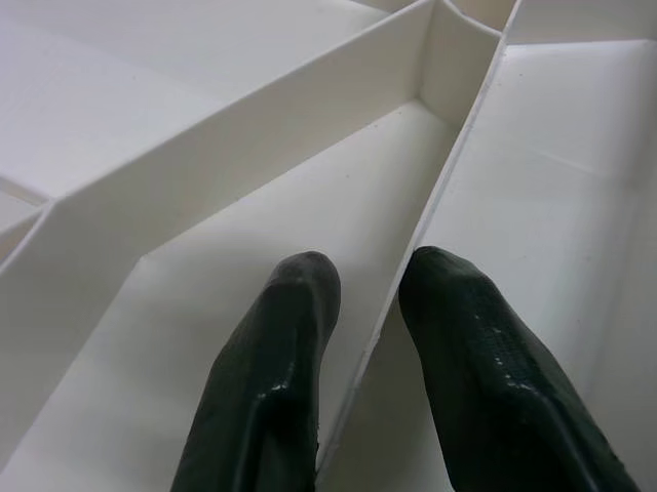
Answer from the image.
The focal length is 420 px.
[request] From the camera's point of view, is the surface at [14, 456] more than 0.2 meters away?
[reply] no
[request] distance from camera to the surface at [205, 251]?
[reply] approximately 0.127 meters
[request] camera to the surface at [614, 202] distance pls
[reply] approximately 0.121 meters
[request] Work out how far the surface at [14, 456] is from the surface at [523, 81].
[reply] approximately 0.186 meters
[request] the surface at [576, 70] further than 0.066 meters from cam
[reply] yes
